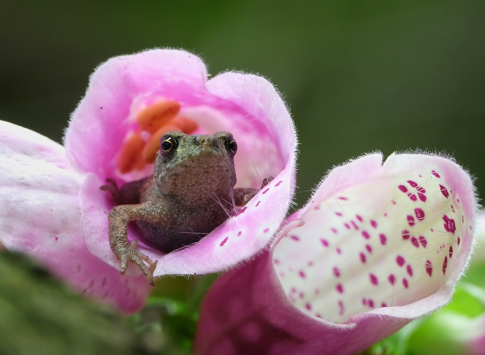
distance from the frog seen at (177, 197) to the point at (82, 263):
13 millimetres
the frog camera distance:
83 millimetres
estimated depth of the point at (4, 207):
77 millimetres
